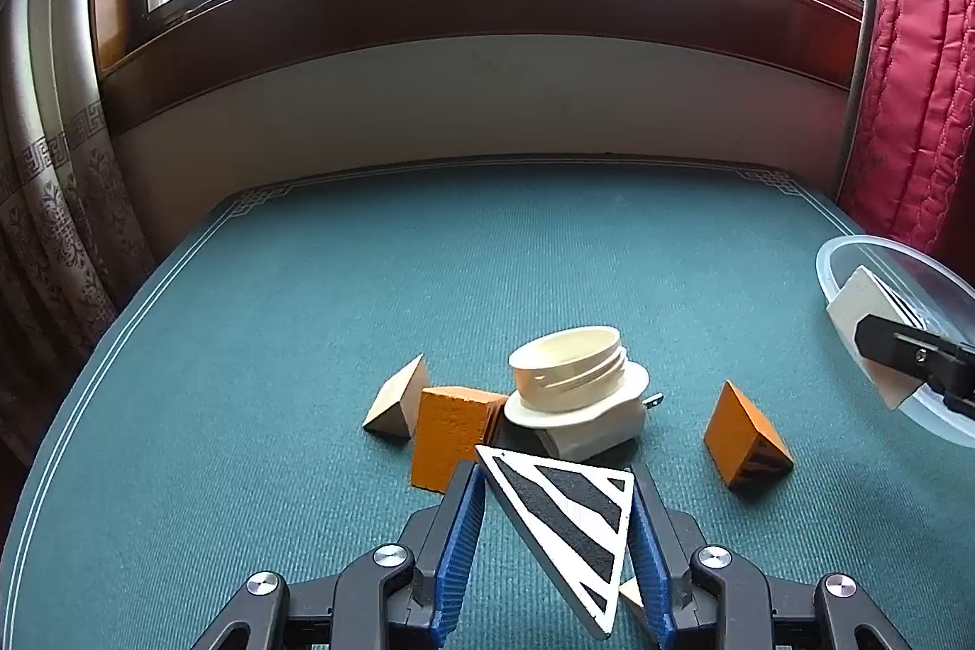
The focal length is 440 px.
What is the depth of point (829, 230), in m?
0.382
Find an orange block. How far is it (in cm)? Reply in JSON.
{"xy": [455, 418], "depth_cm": 17.6}
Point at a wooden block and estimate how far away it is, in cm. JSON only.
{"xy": [392, 415], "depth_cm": 18.6}
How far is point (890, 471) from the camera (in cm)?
17.9
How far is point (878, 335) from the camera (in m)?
0.138
